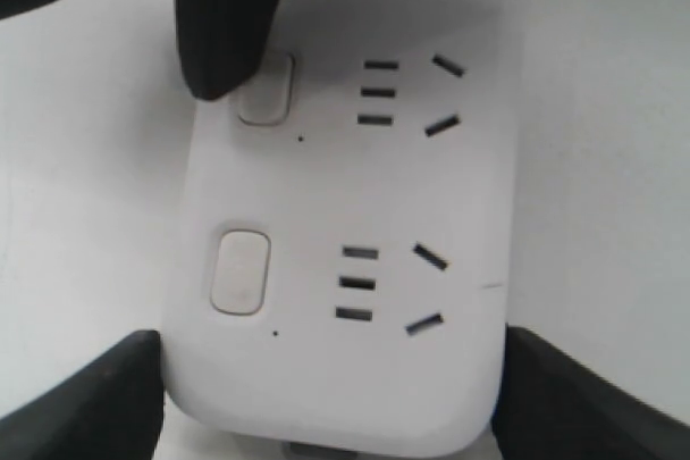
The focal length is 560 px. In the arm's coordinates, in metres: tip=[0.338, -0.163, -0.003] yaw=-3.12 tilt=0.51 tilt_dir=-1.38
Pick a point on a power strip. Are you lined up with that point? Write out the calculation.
Power strip: at (339, 360)
Going straight down, the gripper lands at: (332, 391)
Gap right in the image ≈ 0.002 m
Gap up in the image ≈ 0.008 m
Image right, in the arm's axes = (cos(yaw), sin(yaw)) = (cos(-3.12), sin(-3.12)) = (-1.000, -0.022)
Image up, in the arm's axes = (-sin(yaw), cos(yaw)) = (0.022, -1.000)
Move = gap right * image right + gap up * image up = 0.002 * (-1.000, -0.022) + 0.008 * (0.022, -1.000) = (-0.002, -0.008) m
New position = tip + move = (0.338, -0.163) + (-0.002, -0.008) = (0.336, -0.171) m
Distance to move = sqrt((-0.002)^2 + (-0.008)^2) = 0.008 m
Lined up (within 0.02 m)? 0.008 < 0.02, so yes
